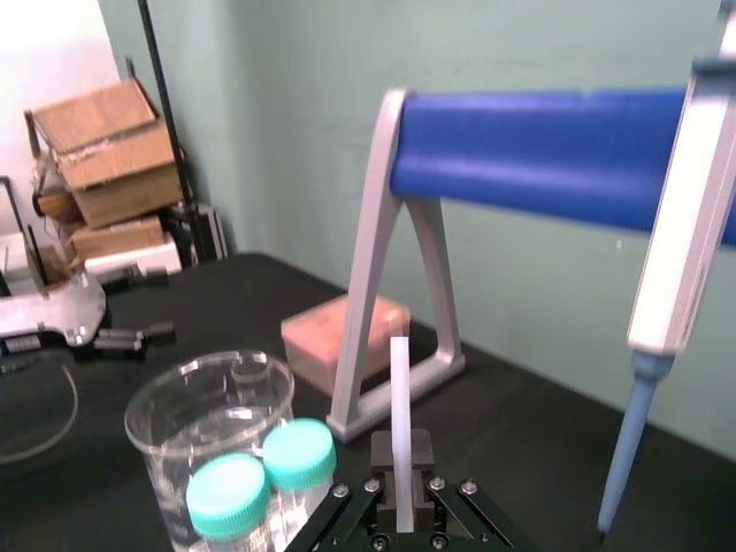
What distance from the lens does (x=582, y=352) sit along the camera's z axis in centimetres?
71.4

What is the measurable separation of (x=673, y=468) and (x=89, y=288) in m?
0.494

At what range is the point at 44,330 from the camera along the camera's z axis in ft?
1.155

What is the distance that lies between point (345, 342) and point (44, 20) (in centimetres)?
250.8

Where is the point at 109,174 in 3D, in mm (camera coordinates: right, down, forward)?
(-925, -384, 1581)

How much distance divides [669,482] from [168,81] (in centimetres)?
193.7

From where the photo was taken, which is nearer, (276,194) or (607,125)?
(607,125)

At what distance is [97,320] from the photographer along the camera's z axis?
0.366m

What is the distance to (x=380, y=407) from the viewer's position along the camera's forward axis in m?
0.399

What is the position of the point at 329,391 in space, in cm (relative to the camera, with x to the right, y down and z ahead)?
(-4.2, 10.6, 44.3)

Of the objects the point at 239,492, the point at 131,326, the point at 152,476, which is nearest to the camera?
the point at 239,492

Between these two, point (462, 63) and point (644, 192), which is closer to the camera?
point (644, 192)

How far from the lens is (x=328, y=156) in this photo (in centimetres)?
108.0

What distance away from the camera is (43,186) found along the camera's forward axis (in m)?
1.827

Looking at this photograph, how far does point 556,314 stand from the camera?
72.9cm

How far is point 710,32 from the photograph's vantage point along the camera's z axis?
1.569ft

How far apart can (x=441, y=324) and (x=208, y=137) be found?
1.417 m

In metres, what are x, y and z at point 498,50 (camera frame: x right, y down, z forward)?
(0.186, -0.346, 0.666)

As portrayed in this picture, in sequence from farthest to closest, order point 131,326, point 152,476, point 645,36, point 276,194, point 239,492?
1. point 276,194
2. point 131,326
3. point 645,36
4. point 152,476
5. point 239,492

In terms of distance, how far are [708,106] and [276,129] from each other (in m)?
1.169

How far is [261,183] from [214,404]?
1.175 metres

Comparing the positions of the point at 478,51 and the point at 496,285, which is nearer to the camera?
the point at 478,51

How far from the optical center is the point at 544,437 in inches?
14.79
